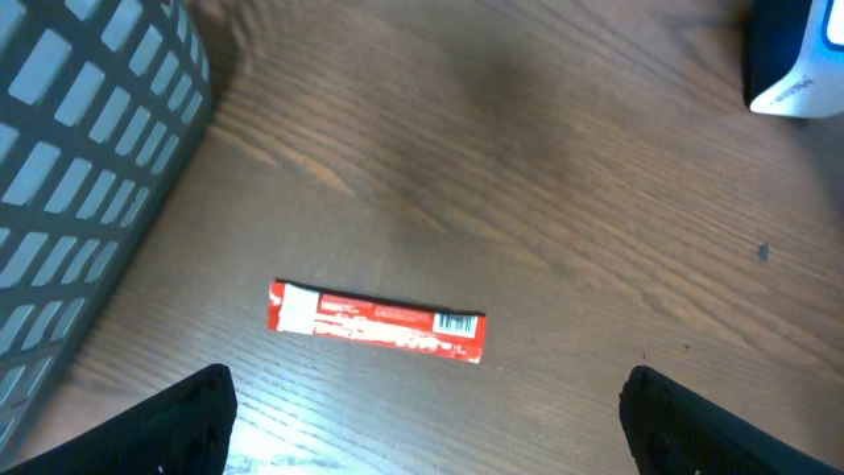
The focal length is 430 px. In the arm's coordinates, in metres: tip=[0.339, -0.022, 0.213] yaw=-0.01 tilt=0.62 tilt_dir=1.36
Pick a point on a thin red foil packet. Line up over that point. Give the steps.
Thin red foil packet: pixel (311, 310)
Spot straight below the gripper: (378, 330)
Offset right in the image ≈ -0.048 m
Offset up in the image ≈ 0.014 m
Image right, in the arm's axes = (cos(yaw), sin(yaw)) = (cos(-0.01), sin(-0.01)) = (1.000, -0.010)
Image up, in the arm's axes = (-sin(yaw), cos(yaw)) = (0.010, 1.000)
Move = offset right * image right + offset up * image up = -0.048 * (1.000, -0.010) + 0.014 * (0.010, 1.000) = (-0.048, 0.014) m
Target = tip + move = (0.339, -0.022) + (-0.048, 0.014) = (0.291, -0.008) m
Length of the move = sqrt((-0.048)^2 + 0.014^2) = 0.050 m
Lined up before the move (within 0.02 m)? 0.050 >= 0.02, so no
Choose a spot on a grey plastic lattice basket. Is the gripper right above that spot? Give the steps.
Grey plastic lattice basket: pixel (107, 91)
Spot straight below the gripper: (378, 330)
Offset right in the image ≈ -0.132 m
Offset up in the image ≈ 0.114 m
Image right, in the arm's axes = (cos(yaw), sin(yaw)) = (cos(-0.01), sin(-0.01)) = (1.000, -0.010)
Image up, in the arm's axes = (-sin(yaw), cos(yaw)) = (0.010, 1.000)
Move = offset right * image right + offset up * image up = -0.132 * (1.000, -0.010) + 0.114 * (0.010, 1.000) = (-0.131, 0.115) m
Target = tip + move = (0.339, -0.022) + (-0.131, 0.115) = (0.208, 0.093) m
Length of the move = sqrt((-0.131)^2 + 0.115^2) = 0.174 m
Lined up (within 0.02 m)? 0.174 >= 0.02, so no
